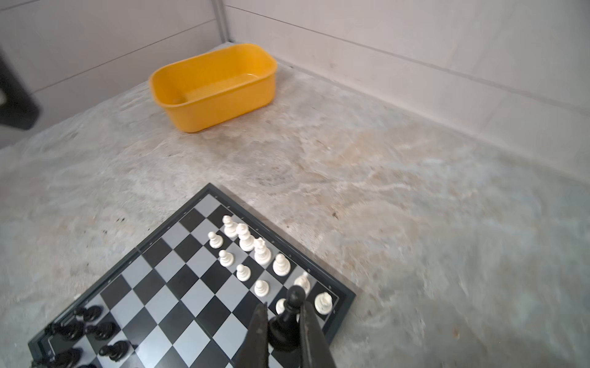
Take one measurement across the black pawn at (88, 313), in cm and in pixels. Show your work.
Real size: about 2.9 cm
Endpoints: (76, 315), (101, 312)
Size in the image = sqrt((101 - 76)^2 + (315 - 312)^2) = 25 px
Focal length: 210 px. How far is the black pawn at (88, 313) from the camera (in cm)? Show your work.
Distance from the camera = focal length * real size / size in the image = 210 * 2.9 / 25 = 24.4 cm
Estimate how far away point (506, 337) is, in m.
0.217
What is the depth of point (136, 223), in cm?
31.4
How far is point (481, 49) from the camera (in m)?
0.323
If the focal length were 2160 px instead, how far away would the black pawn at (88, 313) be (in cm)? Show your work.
Distance from the camera = focal length * real size / size in the image = 2160 * 2.9 / 25 = 250.6 cm
